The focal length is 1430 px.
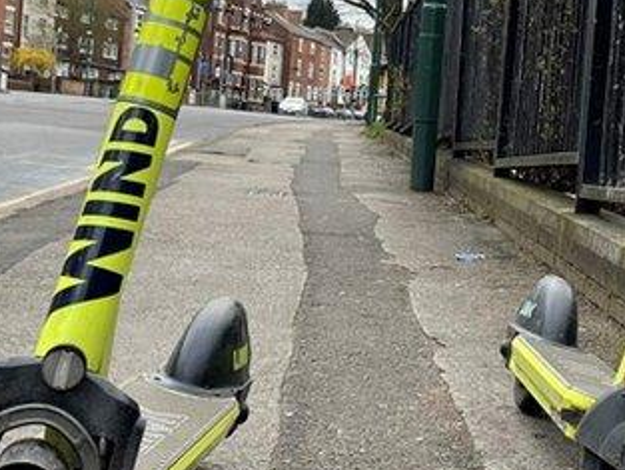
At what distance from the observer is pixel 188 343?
293 centimetres

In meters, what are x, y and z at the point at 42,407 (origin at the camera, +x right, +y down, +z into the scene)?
(-0.36, 0.23, 1.91)

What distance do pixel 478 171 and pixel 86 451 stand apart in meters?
8.69

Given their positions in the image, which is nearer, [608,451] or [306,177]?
[608,451]

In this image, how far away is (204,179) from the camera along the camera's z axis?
12198 millimetres

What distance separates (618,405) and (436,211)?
7746mm

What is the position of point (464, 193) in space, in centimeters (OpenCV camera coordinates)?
(115, -32, 1079)

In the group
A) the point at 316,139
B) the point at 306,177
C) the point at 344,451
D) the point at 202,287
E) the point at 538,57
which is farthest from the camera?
the point at 316,139

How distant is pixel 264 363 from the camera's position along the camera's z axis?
439 centimetres

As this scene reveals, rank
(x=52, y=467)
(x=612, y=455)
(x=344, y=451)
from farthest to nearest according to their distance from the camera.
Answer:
(x=344, y=451), (x=612, y=455), (x=52, y=467)

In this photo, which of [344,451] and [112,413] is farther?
[344,451]

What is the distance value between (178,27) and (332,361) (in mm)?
2455

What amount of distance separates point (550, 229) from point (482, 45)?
4662 mm

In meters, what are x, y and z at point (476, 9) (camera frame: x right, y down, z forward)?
(1.37, -1.89, 11.86)

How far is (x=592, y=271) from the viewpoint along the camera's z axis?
18.9ft

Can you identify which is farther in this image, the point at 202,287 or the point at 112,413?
the point at 202,287

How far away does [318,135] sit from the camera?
29.4m

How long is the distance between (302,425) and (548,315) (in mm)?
708

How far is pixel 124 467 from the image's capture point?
6.38ft

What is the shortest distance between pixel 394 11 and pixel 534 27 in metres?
29.8

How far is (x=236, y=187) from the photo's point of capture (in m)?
11.5

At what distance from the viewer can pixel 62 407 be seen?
6.30ft

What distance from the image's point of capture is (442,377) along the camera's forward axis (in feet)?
14.2
